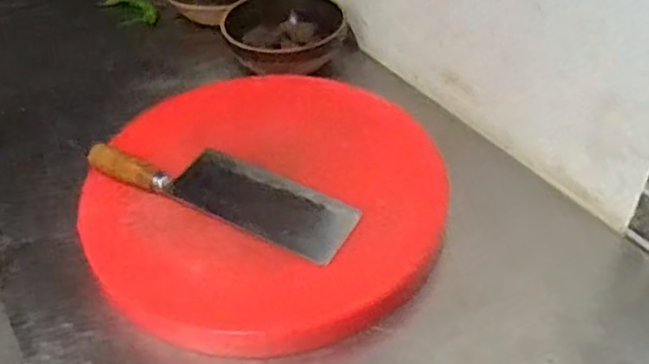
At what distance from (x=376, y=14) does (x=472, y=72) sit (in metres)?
0.204

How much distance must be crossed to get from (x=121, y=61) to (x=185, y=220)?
419mm

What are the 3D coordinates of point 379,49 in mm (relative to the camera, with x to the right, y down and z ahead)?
(83, -200, 1024)

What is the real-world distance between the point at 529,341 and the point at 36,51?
0.800m

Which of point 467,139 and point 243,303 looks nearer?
point 243,303

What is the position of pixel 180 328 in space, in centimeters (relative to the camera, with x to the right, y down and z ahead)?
(-13.8, 14.1, 65.1)

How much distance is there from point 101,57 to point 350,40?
0.381 m

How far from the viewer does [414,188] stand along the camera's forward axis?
755mm

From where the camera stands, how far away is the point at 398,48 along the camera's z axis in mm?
976

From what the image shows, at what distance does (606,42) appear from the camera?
66.7cm

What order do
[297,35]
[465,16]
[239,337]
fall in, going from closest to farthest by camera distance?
[239,337], [465,16], [297,35]

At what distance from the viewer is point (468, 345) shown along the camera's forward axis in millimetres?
655

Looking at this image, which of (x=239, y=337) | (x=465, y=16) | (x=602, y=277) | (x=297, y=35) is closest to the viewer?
(x=239, y=337)

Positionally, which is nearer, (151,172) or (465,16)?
(151,172)

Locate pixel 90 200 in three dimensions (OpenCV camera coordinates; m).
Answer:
(-0.250, 0.020, 0.726)

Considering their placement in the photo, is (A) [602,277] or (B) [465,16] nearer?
(A) [602,277]

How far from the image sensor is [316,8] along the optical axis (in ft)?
3.430

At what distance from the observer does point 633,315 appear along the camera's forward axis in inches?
27.28

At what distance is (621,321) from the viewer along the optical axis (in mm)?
684

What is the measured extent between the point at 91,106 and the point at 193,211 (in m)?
0.350

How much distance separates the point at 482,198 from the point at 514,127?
0.347 feet

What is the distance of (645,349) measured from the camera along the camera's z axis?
664 mm

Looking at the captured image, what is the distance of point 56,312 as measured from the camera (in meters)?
0.691
